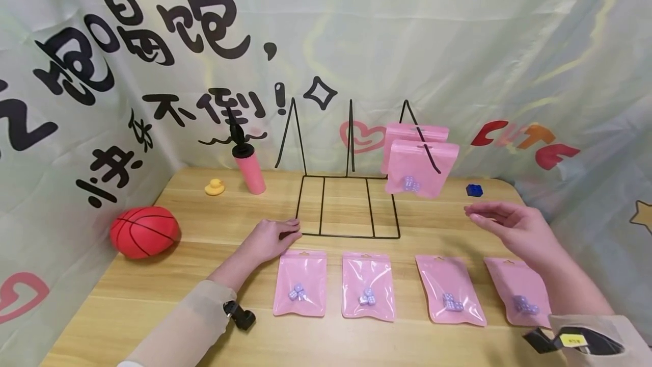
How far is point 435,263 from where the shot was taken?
52.1cm

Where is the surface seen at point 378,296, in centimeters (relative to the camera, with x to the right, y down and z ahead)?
(11.1, 24.7, 47.3)

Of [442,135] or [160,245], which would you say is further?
[160,245]

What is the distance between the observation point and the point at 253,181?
0.635 metres

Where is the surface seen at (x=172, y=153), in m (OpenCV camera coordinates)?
(-0.428, -0.095, 0.686)

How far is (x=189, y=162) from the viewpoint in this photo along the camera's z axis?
72.0cm

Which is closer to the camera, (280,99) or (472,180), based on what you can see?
(280,99)

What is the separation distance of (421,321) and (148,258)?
59.2cm

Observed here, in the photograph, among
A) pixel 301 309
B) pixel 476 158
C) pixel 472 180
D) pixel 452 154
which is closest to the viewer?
pixel 452 154

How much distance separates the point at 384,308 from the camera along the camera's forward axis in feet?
1.505

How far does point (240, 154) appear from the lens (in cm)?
55.2

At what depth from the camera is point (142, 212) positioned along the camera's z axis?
0.490 metres

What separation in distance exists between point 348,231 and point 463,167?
14.73 inches

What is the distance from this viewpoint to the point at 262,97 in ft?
1.663

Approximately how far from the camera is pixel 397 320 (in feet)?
1.470

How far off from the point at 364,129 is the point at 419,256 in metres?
0.344

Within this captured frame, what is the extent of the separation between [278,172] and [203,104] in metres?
0.275

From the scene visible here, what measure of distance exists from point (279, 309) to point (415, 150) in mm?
412

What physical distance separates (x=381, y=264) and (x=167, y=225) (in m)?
0.469

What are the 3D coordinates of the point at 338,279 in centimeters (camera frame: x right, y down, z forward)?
(3.4, 22.2, 49.6)

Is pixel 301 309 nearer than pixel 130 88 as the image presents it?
Yes

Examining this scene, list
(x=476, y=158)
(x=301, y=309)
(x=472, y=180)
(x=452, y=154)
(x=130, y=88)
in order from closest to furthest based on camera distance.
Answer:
1. (x=452, y=154)
2. (x=301, y=309)
3. (x=130, y=88)
4. (x=476, y=158)
5. (x=472, y=180)

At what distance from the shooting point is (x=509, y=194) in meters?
0.651
